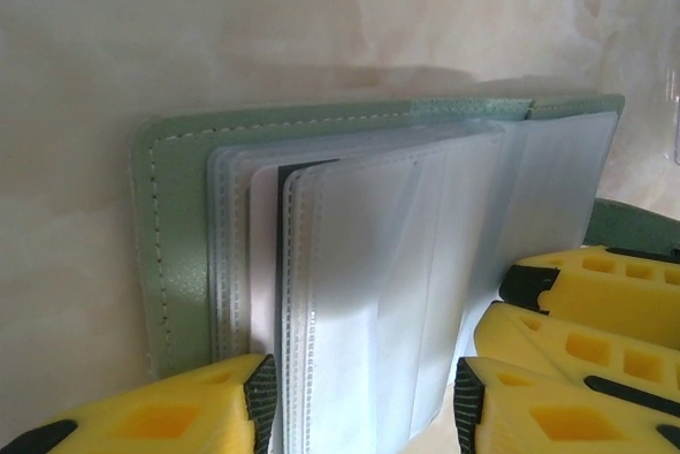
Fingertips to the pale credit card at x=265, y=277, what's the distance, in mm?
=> 30
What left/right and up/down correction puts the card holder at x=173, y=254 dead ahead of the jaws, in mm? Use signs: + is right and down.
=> -34, -29
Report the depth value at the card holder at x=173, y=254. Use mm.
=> 81
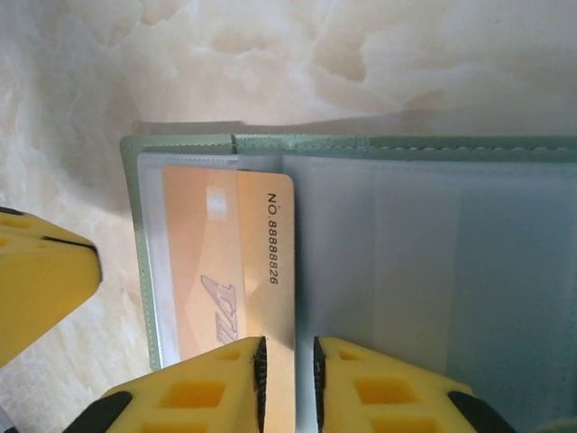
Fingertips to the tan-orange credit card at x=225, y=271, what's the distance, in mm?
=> 29
